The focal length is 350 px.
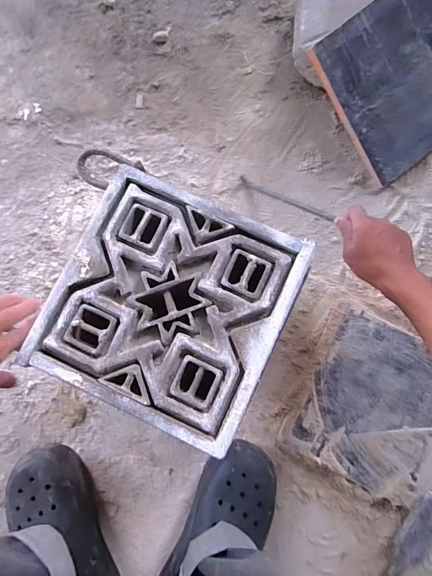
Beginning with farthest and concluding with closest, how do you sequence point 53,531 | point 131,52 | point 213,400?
point 131,52 → point 53,531 → point 213,400

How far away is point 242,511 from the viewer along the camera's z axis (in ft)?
1.60

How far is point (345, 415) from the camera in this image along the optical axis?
1.801ft

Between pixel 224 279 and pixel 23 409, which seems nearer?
pixel 224 279

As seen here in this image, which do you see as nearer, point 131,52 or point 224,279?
point 224,279

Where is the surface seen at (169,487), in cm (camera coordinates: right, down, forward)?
(-7.3, 31.5, 55.0)

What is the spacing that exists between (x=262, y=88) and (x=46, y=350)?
1.828ft

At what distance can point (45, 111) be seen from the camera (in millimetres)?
630

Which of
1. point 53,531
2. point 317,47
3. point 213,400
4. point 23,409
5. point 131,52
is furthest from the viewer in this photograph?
point 131,52

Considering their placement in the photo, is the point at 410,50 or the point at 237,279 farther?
the point at 410,50

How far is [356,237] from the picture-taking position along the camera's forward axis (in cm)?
44.1

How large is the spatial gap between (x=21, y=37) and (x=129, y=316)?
0.62 metres

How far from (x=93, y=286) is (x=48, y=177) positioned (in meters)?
0.37

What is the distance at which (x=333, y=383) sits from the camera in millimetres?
555

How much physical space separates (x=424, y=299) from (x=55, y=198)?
597 millimetres

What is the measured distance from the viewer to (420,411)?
54.7 centimetres

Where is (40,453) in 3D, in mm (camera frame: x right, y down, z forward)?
(-253, 240, 511)

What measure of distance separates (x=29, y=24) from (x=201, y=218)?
0.59 m

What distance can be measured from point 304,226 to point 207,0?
1.520ft

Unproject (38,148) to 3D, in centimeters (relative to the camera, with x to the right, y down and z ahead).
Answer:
(-31.5, -24.8, 62.7)

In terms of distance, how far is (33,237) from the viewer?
24.33 inches

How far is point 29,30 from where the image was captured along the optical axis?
642 mm

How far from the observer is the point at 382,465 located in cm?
54.0
